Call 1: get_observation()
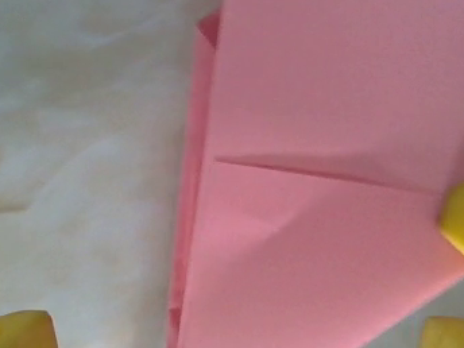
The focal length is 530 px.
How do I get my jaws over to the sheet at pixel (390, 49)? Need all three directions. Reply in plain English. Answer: Move the gripper 1.6 in to the right, 1.3 in up and 2.8 in forward.
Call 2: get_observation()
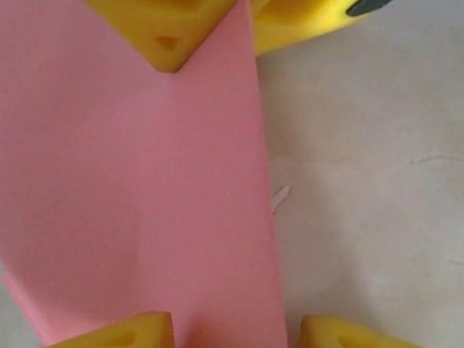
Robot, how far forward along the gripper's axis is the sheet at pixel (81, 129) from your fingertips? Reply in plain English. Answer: It's 1.6 in.
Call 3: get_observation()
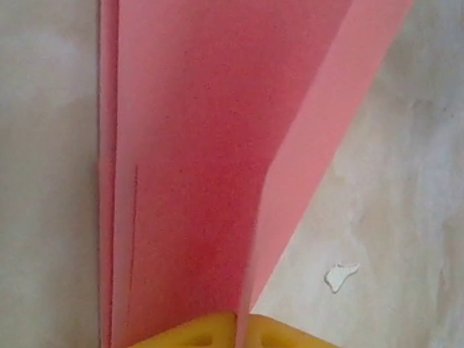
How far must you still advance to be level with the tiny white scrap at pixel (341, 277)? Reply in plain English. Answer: Approx. 1.6 in.
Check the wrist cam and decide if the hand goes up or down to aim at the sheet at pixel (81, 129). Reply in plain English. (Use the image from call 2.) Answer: Nudge it up.
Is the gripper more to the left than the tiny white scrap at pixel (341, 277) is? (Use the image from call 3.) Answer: Yep
